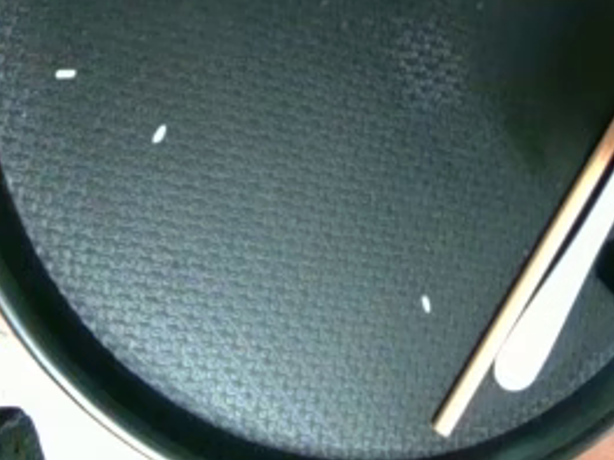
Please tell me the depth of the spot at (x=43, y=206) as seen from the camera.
Approx. 0.270 metres.
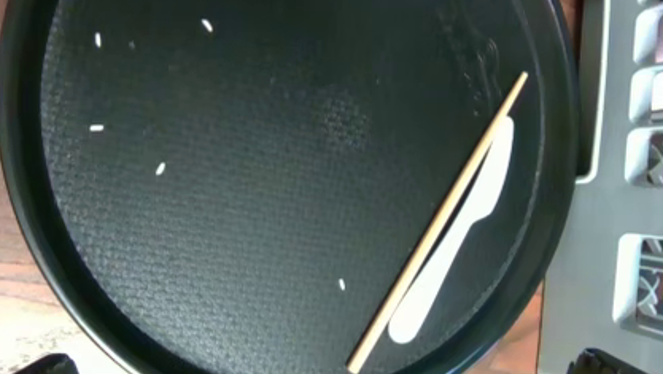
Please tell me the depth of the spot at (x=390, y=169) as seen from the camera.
Approx. 0.331 metres.
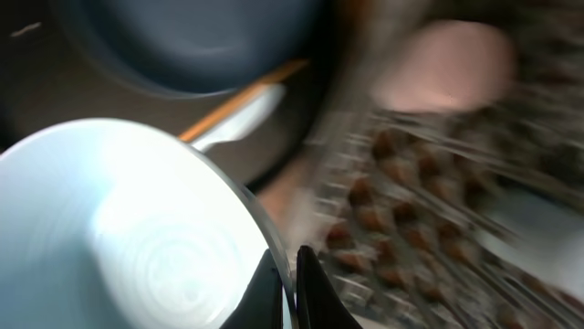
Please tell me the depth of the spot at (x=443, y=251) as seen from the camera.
Approx. 0.323 metres.
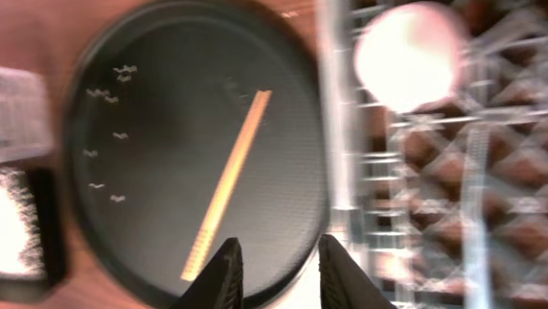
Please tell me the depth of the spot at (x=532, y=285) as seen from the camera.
Approx. 0.255 metres.
